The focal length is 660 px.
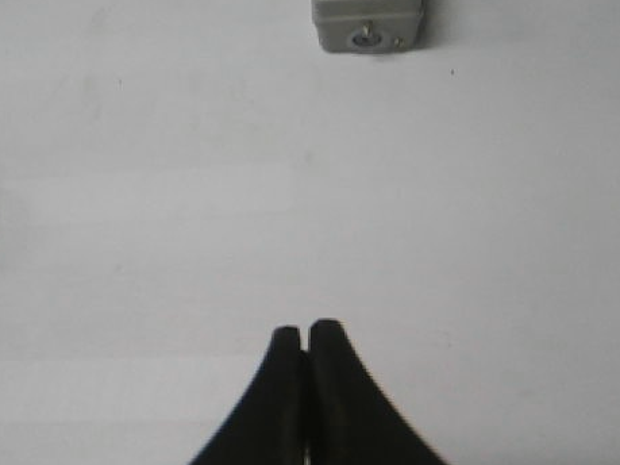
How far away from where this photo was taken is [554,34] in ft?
1.230

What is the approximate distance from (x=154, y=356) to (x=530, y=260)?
7.48 inches

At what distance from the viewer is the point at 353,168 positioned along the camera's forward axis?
357mm

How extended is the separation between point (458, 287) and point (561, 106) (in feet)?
0.386

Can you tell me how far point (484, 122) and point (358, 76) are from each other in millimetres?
75

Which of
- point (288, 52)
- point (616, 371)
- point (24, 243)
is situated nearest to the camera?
point (616, 371)

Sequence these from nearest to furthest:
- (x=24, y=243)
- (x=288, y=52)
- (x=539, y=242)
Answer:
(x=539, y=242)
(x=24, y=243)
(x=288, y=52)

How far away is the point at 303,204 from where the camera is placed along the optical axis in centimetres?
35.2

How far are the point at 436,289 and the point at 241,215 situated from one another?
4.26 inches

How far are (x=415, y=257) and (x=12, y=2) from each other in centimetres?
30.1

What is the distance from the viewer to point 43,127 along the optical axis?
38.2cm

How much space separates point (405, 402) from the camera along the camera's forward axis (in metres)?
0.311

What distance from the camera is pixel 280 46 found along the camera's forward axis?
15.33 inches

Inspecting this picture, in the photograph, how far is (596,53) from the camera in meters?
0.368

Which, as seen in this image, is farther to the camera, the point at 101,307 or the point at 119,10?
the point at 119,10

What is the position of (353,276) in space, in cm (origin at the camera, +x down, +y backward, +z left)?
(2.2, -33.6, -2.2)

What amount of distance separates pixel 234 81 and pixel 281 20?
50mm

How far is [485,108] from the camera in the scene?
1.188 ft

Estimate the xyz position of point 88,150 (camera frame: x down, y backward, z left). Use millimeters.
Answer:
(-46, -374, 125)

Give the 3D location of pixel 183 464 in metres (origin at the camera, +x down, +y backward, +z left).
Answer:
(0.106, -0.312, 0.058)

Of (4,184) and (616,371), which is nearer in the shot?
(616,371)

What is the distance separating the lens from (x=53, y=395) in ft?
1.074

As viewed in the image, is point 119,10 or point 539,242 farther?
point 119,10
